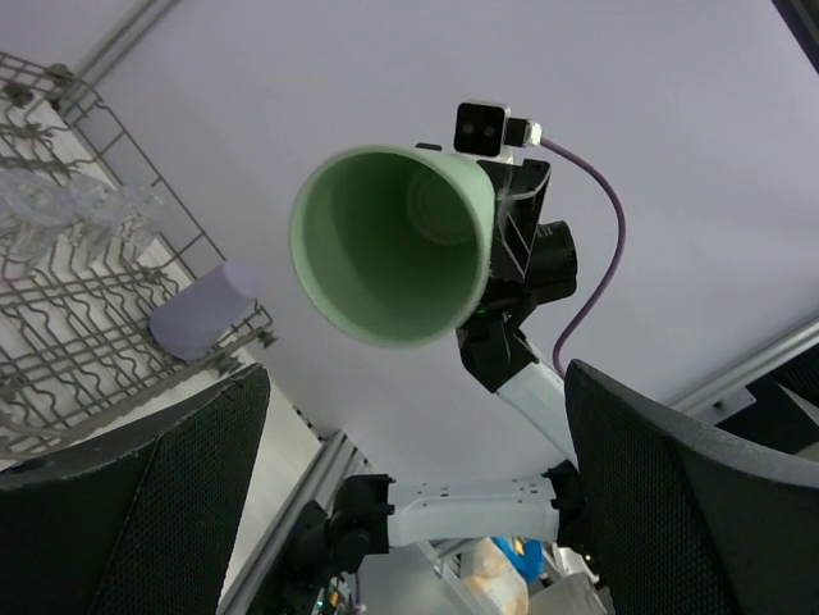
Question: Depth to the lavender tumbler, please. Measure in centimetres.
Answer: About 62.7cm

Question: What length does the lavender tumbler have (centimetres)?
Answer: About 14.5cm

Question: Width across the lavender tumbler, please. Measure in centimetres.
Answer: About 7.3cm

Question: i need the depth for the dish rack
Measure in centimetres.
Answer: About 52.4cm

